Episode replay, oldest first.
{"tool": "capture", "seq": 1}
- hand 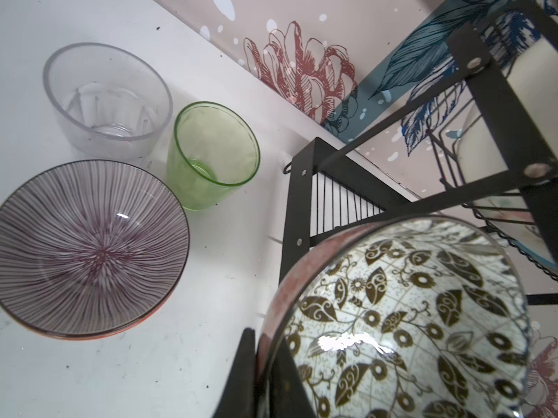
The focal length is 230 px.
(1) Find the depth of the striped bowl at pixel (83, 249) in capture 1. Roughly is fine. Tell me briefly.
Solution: Approximately 17cm.
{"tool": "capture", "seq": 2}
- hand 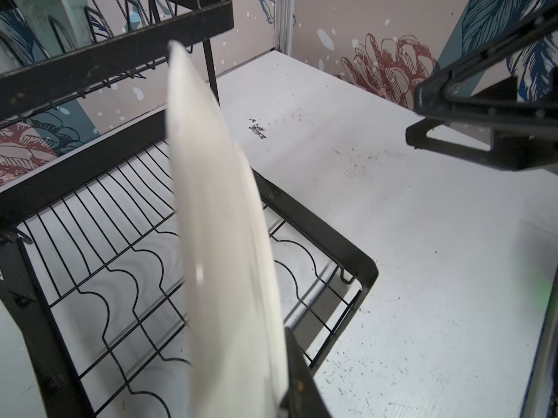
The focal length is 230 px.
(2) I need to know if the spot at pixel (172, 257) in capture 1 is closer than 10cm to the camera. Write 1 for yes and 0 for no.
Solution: 0
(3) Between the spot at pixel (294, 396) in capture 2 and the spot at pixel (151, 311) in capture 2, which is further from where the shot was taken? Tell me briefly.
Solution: The more distant is the spot at pixel (151, 311) in capture 2.
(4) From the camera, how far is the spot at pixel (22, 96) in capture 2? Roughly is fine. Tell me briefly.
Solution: Around 11cm.
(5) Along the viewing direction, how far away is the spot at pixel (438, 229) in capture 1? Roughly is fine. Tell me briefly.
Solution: 10cm or so.
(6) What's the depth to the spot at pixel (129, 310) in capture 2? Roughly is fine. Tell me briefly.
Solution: It's about 26cm away.
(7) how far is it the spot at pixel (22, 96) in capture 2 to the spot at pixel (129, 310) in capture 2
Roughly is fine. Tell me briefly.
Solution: Close to 22cm.
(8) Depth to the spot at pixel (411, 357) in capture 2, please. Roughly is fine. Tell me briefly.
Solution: Looks like 28cm.
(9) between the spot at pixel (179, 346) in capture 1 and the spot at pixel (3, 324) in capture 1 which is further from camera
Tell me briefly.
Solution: The spot at pixel (179, 346) in capture 1 lies farther out.
